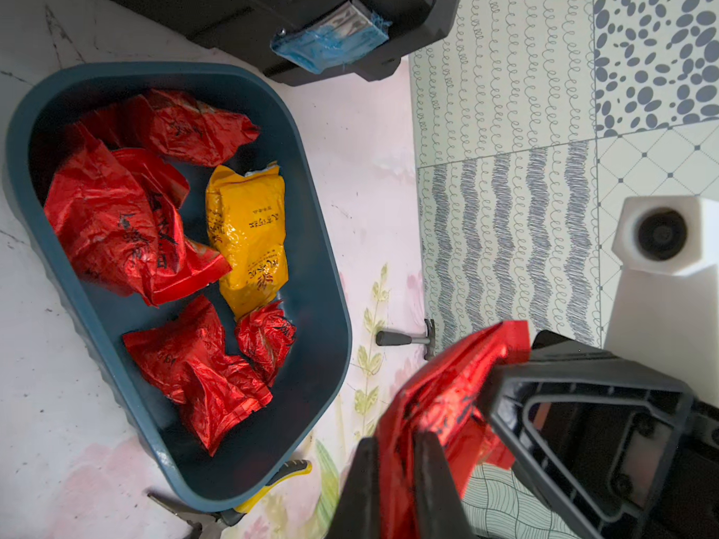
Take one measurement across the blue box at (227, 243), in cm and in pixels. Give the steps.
Physical span ≈ 16.5 cm
Endpoints: (79, 325), (317, 195)
Apparent span = √((317 − 79)² + (325 − 195)²) = 271 px
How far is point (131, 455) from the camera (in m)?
0.229
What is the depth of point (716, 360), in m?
0.141
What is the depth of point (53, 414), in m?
0.197
